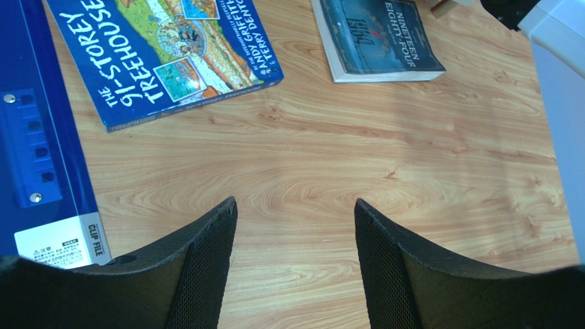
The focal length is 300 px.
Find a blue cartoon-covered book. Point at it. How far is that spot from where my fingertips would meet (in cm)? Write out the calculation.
Where the fingertips would meet: pixel (295, 205), depth: about 14.9 cm
Blue cartoon-covered book: pixel (171, 55), depth: about 29.9 cm
Forward = object depth - fingertip depth = 29.9 - 14.9 = 15.0 cm
Right of the fingertips: about -12.6 cm
Down from the fingertips: about -13.2 cm
Distance = sqrt(forward^2 + right^2 + down^2) = sqrt(15.0^2 + (-12.6)^2 + (-13.2)^2) = 23.6 cm
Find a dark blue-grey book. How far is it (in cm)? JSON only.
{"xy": [378, 51], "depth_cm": 43.8}
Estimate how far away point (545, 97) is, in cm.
70.5
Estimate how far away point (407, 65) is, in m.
0.455
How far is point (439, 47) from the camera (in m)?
0.549
